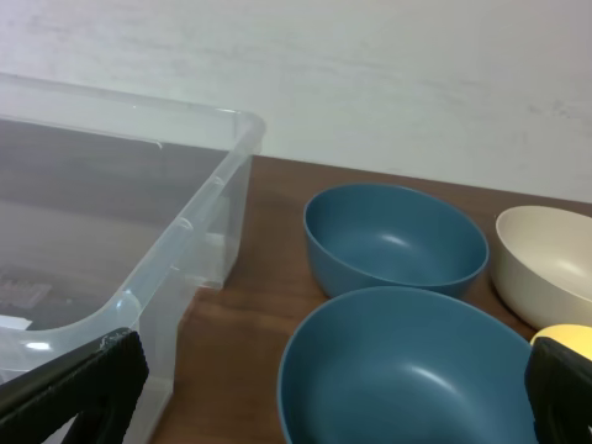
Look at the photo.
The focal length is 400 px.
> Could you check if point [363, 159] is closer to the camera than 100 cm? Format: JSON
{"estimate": true}
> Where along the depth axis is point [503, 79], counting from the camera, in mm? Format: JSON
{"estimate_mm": 517}
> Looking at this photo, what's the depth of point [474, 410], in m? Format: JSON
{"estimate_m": 0.261}
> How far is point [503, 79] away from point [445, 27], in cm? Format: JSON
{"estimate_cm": 10.8}
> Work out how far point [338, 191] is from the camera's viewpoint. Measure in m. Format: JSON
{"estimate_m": 0.403}
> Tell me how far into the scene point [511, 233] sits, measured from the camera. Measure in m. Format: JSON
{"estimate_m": 0.410}
